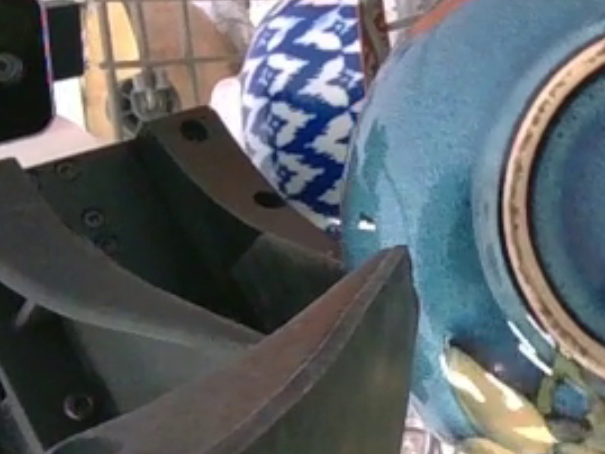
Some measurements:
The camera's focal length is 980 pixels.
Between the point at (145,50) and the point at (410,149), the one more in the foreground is the point at (410,149).
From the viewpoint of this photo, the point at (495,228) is 16 centimetres away.
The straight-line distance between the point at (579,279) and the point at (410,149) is 4 centimetres.
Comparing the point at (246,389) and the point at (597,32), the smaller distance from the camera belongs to the point at (246,389).
